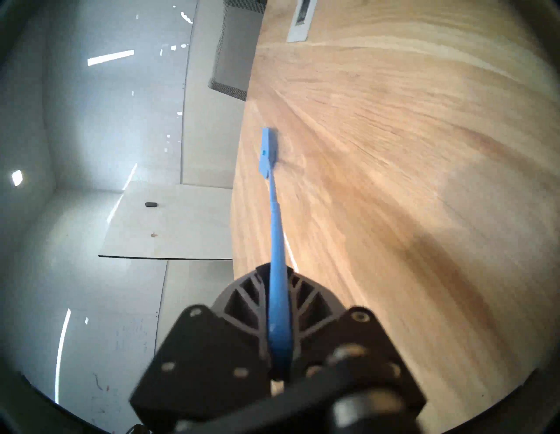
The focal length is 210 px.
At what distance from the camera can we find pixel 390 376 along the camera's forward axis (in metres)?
0.045

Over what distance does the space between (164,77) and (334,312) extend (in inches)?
111.16

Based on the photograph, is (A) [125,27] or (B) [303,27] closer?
(B) [303,27]

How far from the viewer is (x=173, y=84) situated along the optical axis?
7.120 feet

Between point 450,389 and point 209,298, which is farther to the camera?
point 209,298

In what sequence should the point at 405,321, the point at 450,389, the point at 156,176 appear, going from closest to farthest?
the point at 450,389 < the point at 405,321 < the point at 156,176

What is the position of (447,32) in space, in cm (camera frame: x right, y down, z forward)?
(10.7, -11.3, 9.8)

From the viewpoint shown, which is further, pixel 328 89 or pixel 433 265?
pixel 328 89

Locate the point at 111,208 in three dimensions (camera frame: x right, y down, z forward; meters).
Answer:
(-2.101, -0.047, 2.467)

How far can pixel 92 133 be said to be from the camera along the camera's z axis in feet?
7.232

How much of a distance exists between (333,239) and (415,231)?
9.2cm

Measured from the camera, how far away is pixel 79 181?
2.489 metres

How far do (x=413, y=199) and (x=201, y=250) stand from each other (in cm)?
214.1

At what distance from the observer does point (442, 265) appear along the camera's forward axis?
0.354ft

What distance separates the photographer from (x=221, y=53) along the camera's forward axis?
921 mm

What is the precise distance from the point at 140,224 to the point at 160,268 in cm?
49.4

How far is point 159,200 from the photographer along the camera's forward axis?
241.9 cm

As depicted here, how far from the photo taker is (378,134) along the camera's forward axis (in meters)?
0.163

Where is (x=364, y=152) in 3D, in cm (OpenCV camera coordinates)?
(7.5, -5.1, 17.8)

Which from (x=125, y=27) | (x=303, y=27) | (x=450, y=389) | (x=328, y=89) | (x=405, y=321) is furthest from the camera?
(x=125, y=27)

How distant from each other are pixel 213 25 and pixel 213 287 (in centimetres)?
269.6

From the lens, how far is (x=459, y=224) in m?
0.101

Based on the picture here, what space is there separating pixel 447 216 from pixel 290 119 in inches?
11.74
